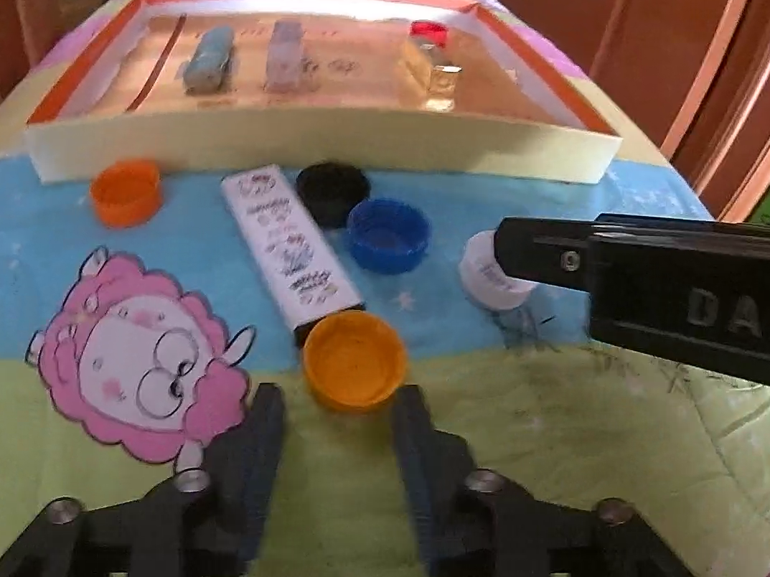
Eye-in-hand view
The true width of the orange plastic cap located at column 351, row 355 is 3.1 cm.
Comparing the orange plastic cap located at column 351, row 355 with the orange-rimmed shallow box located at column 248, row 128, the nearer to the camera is the orange plastic cap.
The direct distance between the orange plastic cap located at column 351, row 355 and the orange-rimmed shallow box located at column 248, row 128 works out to 10.4 cm.
